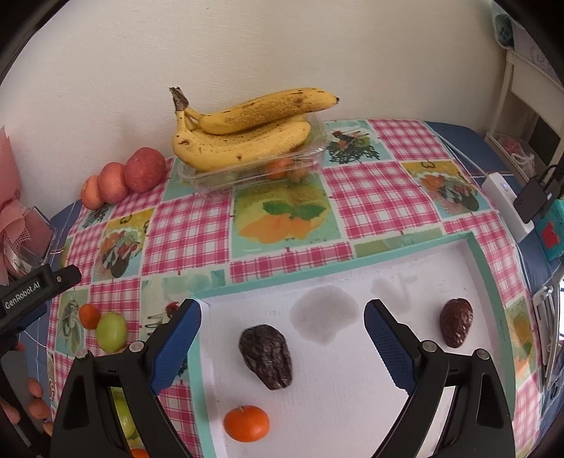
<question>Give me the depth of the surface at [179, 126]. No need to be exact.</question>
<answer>approximately 22 centimetres</answer>
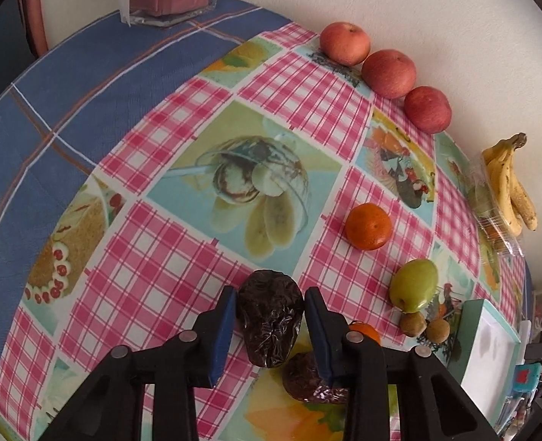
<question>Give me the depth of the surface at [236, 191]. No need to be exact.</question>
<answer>approximately 16 centimetres</answer>
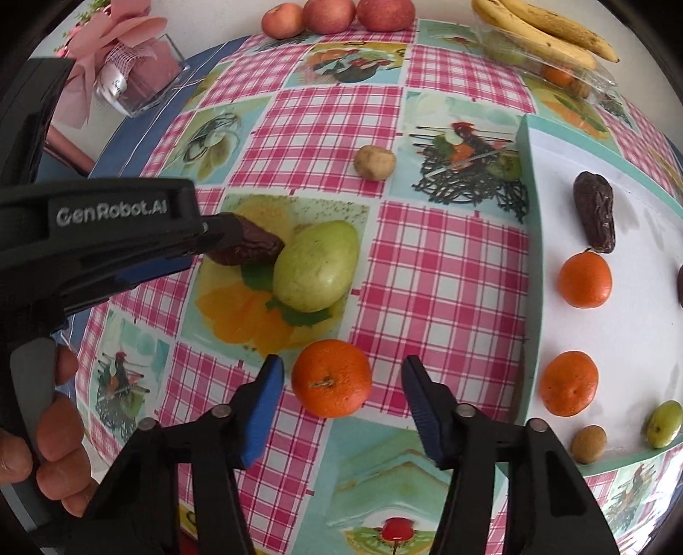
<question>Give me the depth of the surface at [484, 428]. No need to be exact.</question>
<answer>approximately 6 centimetres</answer>
